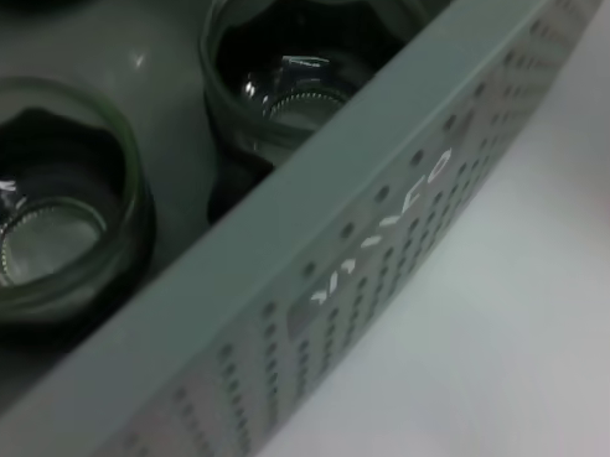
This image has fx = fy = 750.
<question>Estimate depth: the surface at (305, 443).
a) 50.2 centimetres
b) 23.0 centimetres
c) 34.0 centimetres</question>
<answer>b</answer>
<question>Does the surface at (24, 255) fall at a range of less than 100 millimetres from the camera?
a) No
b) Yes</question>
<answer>a</answer>
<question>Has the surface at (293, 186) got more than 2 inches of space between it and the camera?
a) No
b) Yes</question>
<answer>b</answer>
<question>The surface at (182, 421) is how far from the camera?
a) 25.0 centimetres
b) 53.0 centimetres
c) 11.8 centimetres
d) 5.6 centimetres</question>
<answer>c</answer>
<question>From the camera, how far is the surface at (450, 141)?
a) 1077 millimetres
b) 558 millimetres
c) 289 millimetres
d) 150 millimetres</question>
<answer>d</answer>
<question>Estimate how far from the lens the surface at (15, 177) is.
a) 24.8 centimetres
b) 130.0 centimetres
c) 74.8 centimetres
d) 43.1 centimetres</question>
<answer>a</answer>
